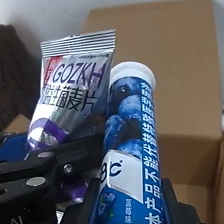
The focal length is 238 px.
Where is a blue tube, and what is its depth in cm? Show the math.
Location: (131, 175)
Opposite edges: (100, 199), (162, 199)
Span in pixels = 162 - 100 = 62 px
Real span ~ 2.6 cm
Distance from the camera = focal length * real span / span in pixels = 238 * 2.6 / 62 = 10.0 cm
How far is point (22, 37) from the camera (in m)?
1.122
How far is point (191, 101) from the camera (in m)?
0.273
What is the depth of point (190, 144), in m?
0.261
